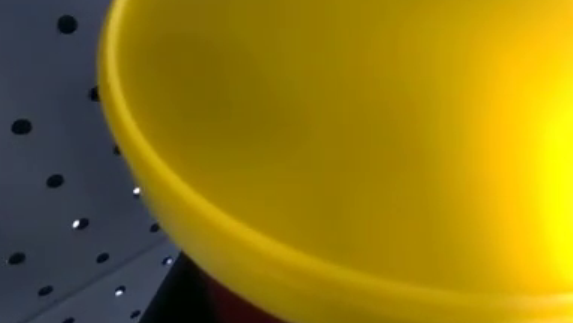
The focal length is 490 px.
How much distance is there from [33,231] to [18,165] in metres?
0.03

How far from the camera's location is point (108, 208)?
21.6cm

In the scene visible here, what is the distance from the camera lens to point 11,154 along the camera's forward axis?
0.18 metres

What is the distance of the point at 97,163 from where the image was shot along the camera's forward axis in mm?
203

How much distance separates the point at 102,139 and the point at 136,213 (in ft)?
0.13

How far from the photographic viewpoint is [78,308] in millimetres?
230

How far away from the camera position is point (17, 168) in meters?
0.18

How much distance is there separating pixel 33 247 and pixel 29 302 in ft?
0.10

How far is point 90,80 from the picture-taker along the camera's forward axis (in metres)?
0.19

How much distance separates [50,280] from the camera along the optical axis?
0.702 ft

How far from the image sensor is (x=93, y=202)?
0.21m

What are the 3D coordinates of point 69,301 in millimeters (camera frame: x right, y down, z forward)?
(-98, 64, 225)

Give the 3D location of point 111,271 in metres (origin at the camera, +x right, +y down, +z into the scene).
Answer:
(-0.081, 0.052, 0.232)

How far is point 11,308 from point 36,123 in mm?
84

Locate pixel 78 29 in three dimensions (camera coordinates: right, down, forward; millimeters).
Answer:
(-69, -44, 176)

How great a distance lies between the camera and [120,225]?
0.734 feet
